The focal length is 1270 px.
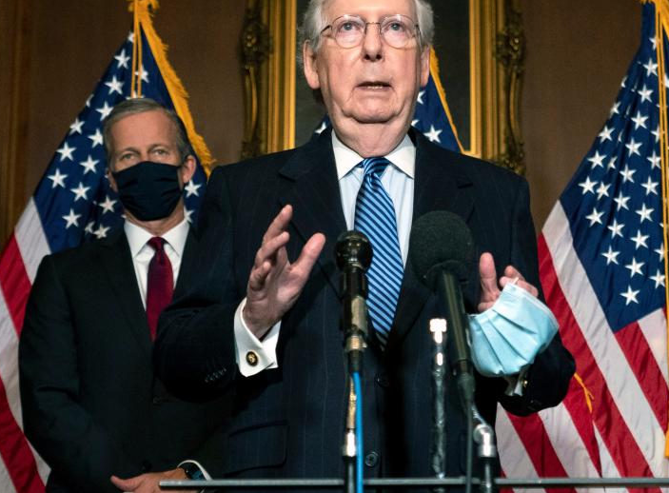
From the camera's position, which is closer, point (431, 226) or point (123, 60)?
point (431, 226)

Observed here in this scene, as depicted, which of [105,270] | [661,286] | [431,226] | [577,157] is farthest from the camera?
[577,157]

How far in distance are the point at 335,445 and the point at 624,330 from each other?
8.00 feet

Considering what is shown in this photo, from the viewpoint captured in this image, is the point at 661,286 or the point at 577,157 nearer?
the point at 661,286

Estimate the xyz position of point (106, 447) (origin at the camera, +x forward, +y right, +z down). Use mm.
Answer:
(3329, -596, 526)

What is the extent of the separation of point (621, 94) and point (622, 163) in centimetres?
30

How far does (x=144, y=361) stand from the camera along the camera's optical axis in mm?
3488

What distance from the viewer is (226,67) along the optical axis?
5.84 meters

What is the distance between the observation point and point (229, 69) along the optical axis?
584 centimetres

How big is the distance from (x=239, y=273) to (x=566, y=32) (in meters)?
3.73

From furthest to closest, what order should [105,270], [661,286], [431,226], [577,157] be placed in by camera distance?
[577,157]
[661,286]
[105,270]
[431,226]

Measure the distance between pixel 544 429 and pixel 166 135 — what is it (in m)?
1.60

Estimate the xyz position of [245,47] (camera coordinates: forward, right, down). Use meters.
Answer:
(5.77, -0.40, -0.90)

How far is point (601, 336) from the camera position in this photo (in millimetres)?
4477

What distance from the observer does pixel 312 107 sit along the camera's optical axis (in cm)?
575

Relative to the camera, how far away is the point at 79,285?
143 inches

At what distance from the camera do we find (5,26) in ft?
19.3

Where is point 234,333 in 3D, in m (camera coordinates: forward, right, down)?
(2.21, -0.17, 0.15)

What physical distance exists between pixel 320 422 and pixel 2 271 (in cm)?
262

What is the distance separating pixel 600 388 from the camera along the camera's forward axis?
4.40 meters

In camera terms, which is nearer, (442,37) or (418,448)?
(418,448)

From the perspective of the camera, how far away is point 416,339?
7.63 feet

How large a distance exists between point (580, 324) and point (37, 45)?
9.53 ft
